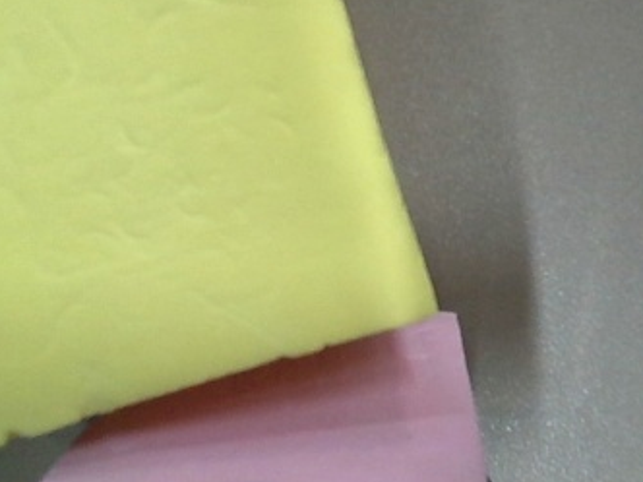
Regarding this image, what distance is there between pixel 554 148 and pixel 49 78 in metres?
0.099

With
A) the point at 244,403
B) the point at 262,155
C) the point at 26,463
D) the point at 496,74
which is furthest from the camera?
the point at 26,463

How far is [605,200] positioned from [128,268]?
10.0 cm

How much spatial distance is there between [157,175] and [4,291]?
2.5 cm

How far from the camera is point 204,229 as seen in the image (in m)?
0.097

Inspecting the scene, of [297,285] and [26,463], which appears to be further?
[26,463]

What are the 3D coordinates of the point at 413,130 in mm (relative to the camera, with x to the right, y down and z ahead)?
(19, -22, 150)

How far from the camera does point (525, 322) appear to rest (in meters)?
0.158

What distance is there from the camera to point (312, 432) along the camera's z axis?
0.355ft

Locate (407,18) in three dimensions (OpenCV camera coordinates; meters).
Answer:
(0.017, -0.044, 0.145)

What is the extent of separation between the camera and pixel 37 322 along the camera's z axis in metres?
0.101

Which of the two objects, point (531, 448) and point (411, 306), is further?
point (531, 448)

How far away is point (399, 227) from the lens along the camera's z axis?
0.321 feet

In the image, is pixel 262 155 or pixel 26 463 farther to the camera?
pixel 26 463

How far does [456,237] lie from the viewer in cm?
15.4

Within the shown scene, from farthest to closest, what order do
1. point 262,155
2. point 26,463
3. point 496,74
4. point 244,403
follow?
point 26,463 → point 496,74 → point 244,403 → point 262,155

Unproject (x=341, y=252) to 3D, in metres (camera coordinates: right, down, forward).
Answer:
(0.003, 0.001, 0.097)

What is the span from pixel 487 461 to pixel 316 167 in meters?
0.098

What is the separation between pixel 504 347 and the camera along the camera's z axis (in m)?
0.159

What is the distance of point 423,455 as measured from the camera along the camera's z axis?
4.00 inches

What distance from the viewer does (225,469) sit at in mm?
100

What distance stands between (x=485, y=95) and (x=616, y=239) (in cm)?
4.1

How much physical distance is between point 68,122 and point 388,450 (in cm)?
6.0
